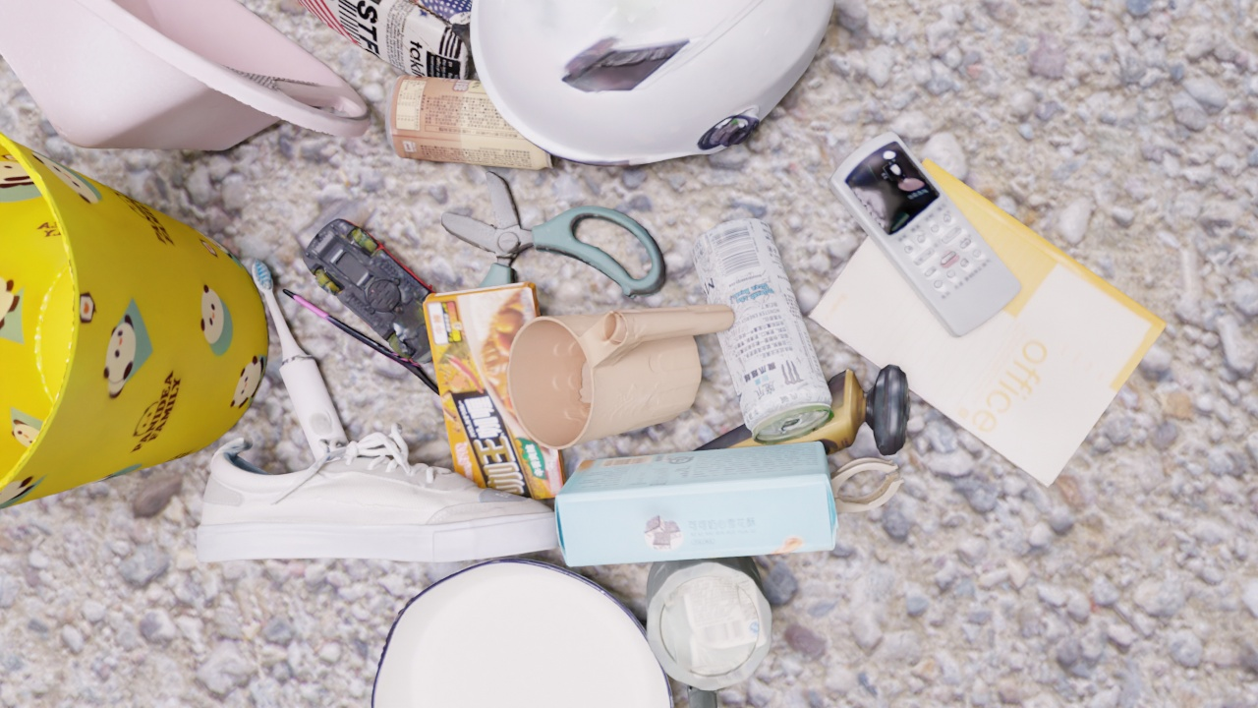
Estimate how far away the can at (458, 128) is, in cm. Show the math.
Endpoints: (389, 139), (549, 154)
Real size: about 11.4 cm
Apparent size = sqrt((549 - 389)^2 + (154 - 139)^2) = 161 px
Focal length: about 900 px
Depth = focal length * real size / apparent size = 900 * 11.4 / 161 = 63.7 cm
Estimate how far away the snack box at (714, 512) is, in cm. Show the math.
Endpoints: (555, 517), (834, 496)
Real size: about 18.2 cm
Apparent size = sqrt((834 - 555)^2 + (517 - 496)^2) = 280 px
Depth = focal length * real size / apparent size = 900 * 18.2 / 280 = 58.5 cm
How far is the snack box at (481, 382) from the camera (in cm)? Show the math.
Endpoints: (481, 287), (513, 493)
Real size: about 14.6 cm
Apparent size = sqrt((513 - 481)^2 + (493 - 287)^2) = 208 px
Depth = focal length * real size / apparent size = 900 * 14.6 / 208 = 63.2 cm
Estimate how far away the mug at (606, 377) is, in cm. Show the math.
Endpoints: (513, 342), (732, 325)
Real size: about 14.3 cm
Apparent size = sqrt((732 - 513)^2 + (342 - 325)^2) = 220 px
Depth = focal length * real size / apparent size = 900 * 14.3 / 220 = 58.5 cm
